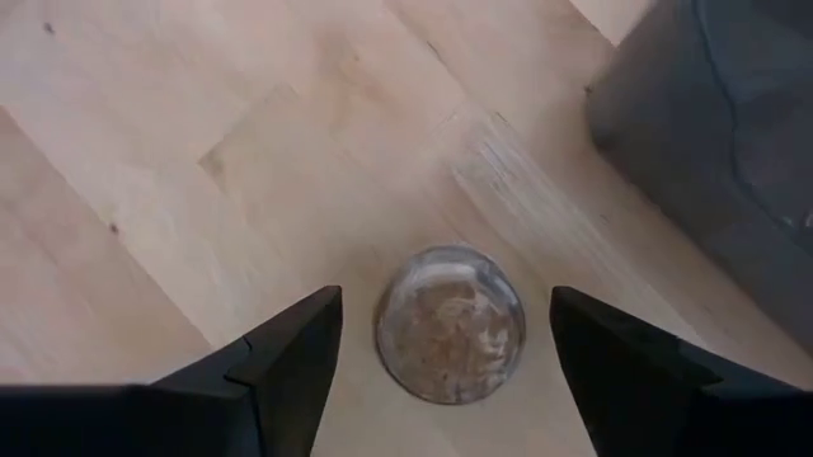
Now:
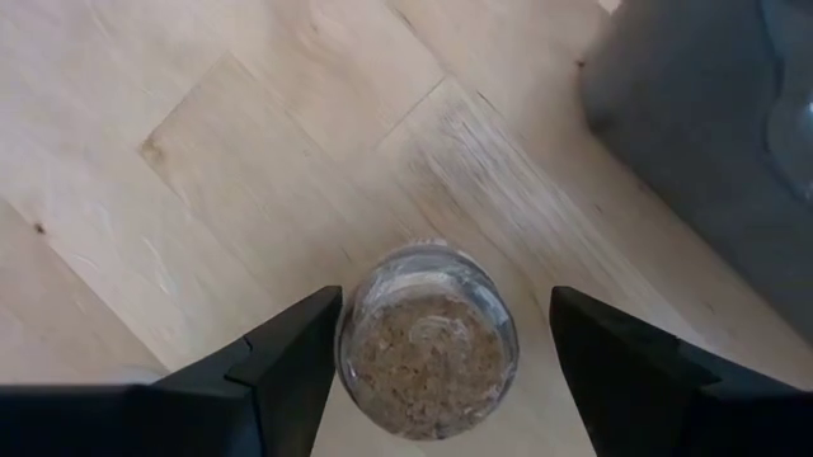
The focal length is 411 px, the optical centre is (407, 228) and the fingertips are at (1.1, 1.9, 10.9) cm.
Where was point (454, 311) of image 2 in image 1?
[475, 296]
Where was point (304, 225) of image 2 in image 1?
[341, 227]
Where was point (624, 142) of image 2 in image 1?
[626, 162]
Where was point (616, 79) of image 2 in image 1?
[615, 107]
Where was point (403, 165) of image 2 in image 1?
[429, 176]
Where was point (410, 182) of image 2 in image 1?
[436, 191]
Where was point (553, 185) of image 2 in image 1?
[563, 197]
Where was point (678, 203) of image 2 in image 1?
[676, 215]
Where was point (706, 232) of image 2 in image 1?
[702, 242]
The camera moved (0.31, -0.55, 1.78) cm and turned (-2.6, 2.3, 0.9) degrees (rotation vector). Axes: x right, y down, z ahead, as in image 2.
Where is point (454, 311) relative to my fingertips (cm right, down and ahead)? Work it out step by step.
Match in image 1: (475, 296)
Lens distortion: small
Corrected for the turn = (475, 296) rotated by (2.6, -2.3, -0.9) degrees = (459, 276)
Parallax in y = 276 − 311 = -35 px
Pixels from centre = 276 − 228 = 48 px
Depth = (focal length × move down − pixels from centre × move ahead) ÷ parallax = (411 × (-0.55) − 48 × 1.78) ÷ (-35) = (-226.05 − 85.44) ÷ (-35) = -311.49 ÷ (-35) = 8.9 cm
Right of the camera = (x − centre x) × depth ÷ focal length = (454 − 407) × 8.9 ÷ 411 = 1.0 cm
Down from the camera = (y − centre y) × depth ÷ focal length = (311 − 228) × 8.9 ÷ 411 = 1.8 cm
From the fingertips = (right, down, depth) − fingertips = (1.0, 1.8, 8.9) − (1.1, 1.9, 10.9) = (-0.1, -0.1, -2.0) cm
Between the fingers? yes
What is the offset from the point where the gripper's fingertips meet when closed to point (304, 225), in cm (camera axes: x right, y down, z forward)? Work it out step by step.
Match in image 1: (341, 227)
Lens distortion: small
Corrected for the turn = (341, 227) rotated by (2.6, -2.3, -0.9) degrees = (324, 209)
Parallax in x = 324 − 304 = 20 px
Pixels from centre = 324 − 407 = -83 px
Depth = (focal length × move right − pixels from centre × move ahead) ÷ parallax = (411 × 0.31 − (-83) × 1.78) ÷ 20 = (127.41 − (-147.74)) ÷ 20 = 275.15 ÷ 20 = 13.8 cm
Right of the camera = (x − centre x) × depth ÷ focal length = (304 − 407) × 13.8 ÷ 411 = -3.5 cm
Down from the camera = (y − centre y) × depth ÷ focal length = (225 − 228) × 13.8 ÷ 411 = -0.1 cm
From the fingertips = (right, down, depth) − fingertips = (-3.5, -0.1, 13.8) − (1.1, 1.9, 10.9) = (-4.6, -2.0, 2.9) cm
Between the fingers? no
